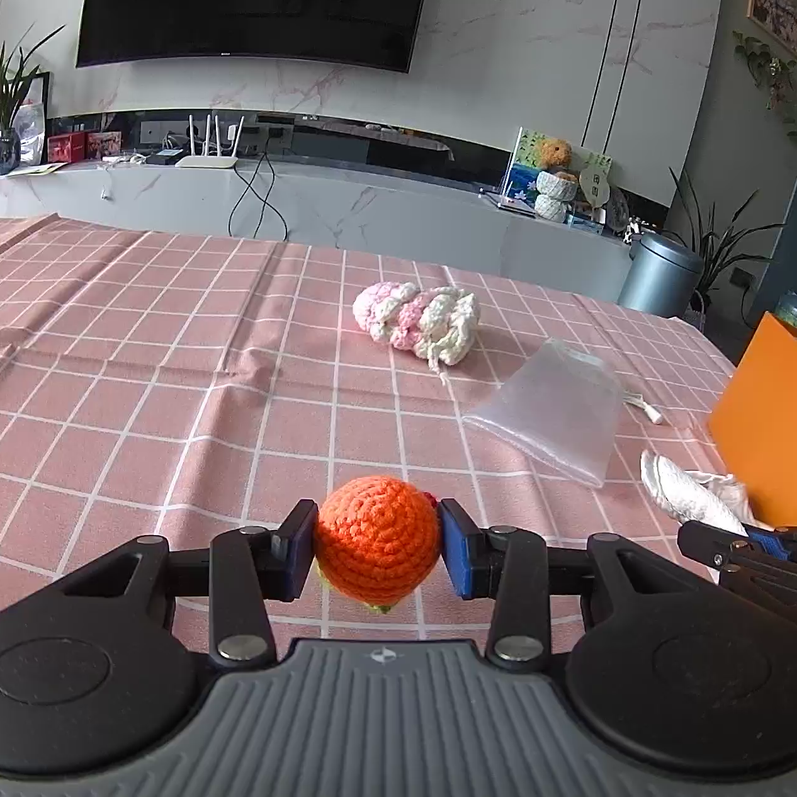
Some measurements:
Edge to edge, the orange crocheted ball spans 0.037 m.
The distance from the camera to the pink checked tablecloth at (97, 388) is 0.250 m.
